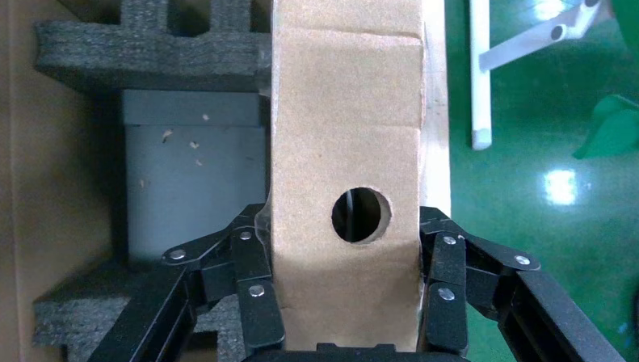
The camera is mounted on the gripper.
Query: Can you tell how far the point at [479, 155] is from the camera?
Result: 1.190 m
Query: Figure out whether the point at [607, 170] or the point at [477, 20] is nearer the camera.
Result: The point at [477, 20]
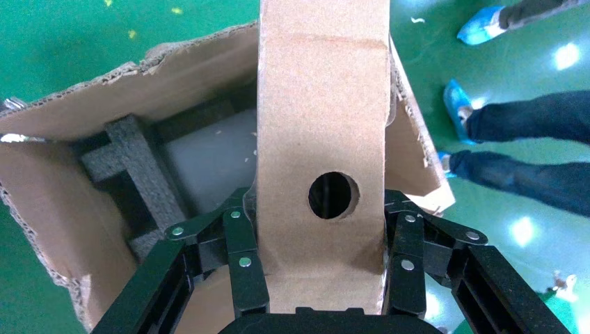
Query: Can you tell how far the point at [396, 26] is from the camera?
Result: 1.234 m
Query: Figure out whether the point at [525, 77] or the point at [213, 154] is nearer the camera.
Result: The point at [213, 154]
